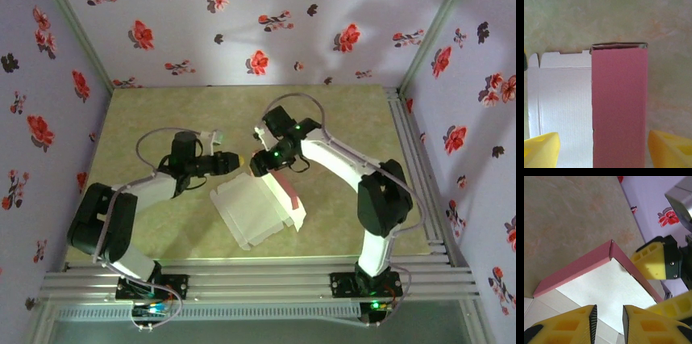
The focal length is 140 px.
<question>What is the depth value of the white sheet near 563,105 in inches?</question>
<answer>9.0 inches.</answer>
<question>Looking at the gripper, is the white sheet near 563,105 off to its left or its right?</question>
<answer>Left.</answer>
